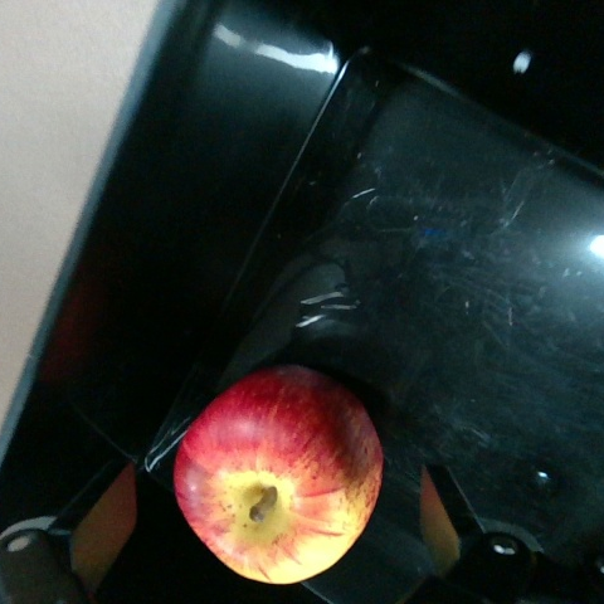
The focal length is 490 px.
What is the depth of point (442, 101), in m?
0.178
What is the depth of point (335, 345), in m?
0.207
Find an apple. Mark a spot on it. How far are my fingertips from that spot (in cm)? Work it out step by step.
Where the fingertips would meet: at (277, 491), depth ≈ 16.4 cm
Apple: at (277, 471), depth ≈ 15.1 cm
Ahead = object depth - fingertip depth = 15.1 - 16.4 = -1.3 cm
Right of the fingertips ≈ 0.1 cm
Down from the fingertips ≈ -1.1 cm
Straight-line distance = √(ahead² + right² + down²) = √((-1.3)² + 0.1² + (-1.1)²) = 1.7 cm
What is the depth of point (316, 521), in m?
0.150
